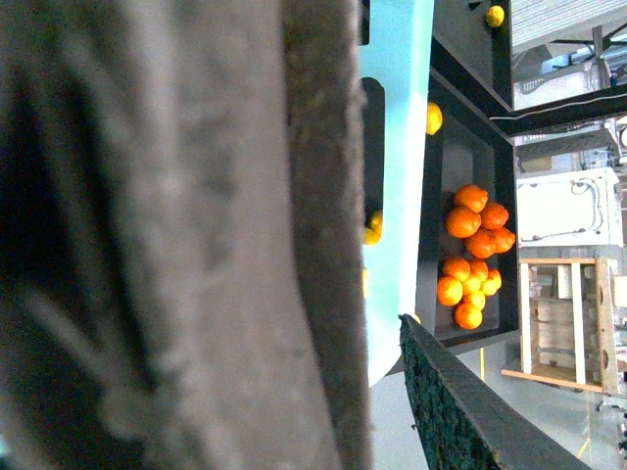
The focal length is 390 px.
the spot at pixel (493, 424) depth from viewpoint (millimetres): 63
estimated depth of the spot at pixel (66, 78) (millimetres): 80
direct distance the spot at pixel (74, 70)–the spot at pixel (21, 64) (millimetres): 14
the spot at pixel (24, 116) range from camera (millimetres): 83
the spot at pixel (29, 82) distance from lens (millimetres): 82
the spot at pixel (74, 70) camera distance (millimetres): 79
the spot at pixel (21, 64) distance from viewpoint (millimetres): 82
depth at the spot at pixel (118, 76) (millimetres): 77
